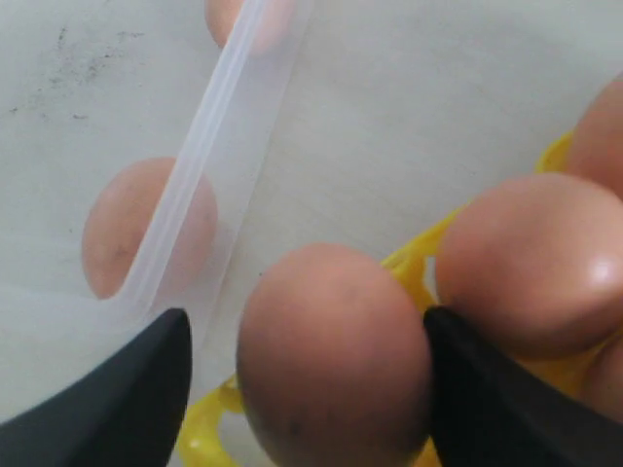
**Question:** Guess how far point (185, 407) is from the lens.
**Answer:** Roughly 0.115 metres.

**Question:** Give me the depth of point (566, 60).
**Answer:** Roughly 0.215 metres.

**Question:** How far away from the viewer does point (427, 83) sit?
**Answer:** Roughly 0.223 metres.

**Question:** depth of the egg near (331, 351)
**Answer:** Roughly 0.091 metres.

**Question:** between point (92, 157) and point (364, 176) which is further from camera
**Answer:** Point (92, 157).

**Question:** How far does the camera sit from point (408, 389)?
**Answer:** Roughly 0.094 metres.

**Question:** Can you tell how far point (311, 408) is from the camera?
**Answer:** Roughly 0.090 metres.

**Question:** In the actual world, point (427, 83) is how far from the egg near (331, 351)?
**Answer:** Roughly 0.166 metres.

